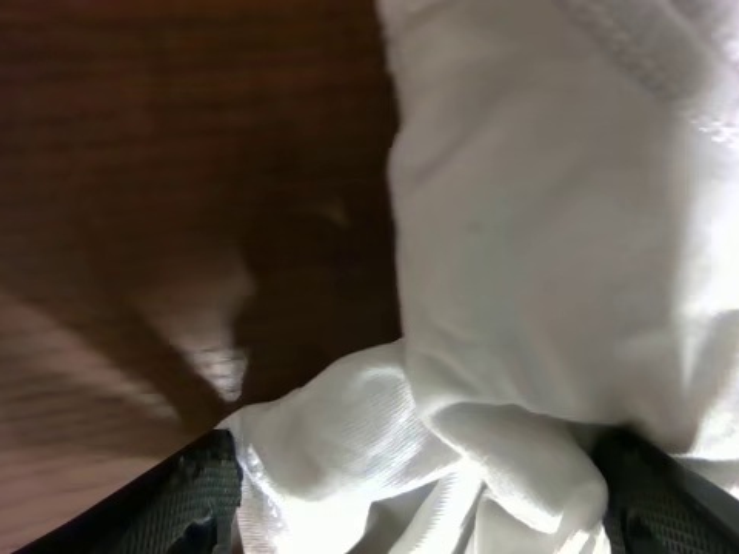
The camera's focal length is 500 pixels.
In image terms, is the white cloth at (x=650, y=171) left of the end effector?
no
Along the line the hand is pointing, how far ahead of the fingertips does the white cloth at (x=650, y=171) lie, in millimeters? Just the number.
13
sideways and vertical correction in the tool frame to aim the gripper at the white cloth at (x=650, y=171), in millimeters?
right by 40 and up by 51
